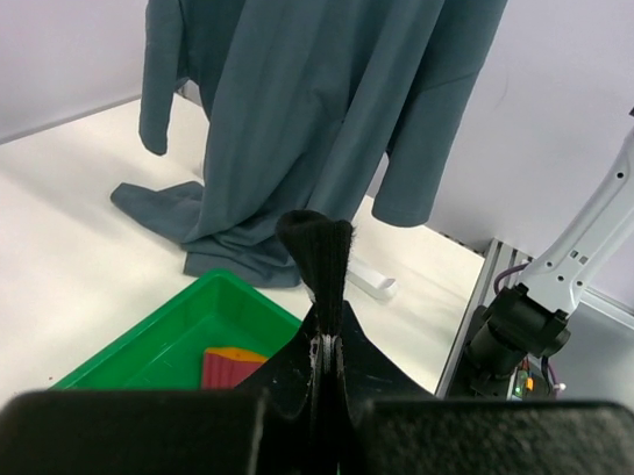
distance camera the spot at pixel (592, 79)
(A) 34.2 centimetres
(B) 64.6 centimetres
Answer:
(B)
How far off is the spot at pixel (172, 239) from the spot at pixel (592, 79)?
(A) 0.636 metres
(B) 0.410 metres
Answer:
(A)
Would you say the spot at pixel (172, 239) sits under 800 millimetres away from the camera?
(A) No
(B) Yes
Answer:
(B)
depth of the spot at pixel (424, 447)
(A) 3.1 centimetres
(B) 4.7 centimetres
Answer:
(A)
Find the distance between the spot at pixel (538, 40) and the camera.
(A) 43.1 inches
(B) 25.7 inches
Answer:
(B)
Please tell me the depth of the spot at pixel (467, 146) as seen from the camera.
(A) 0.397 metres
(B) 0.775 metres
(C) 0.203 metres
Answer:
(B)
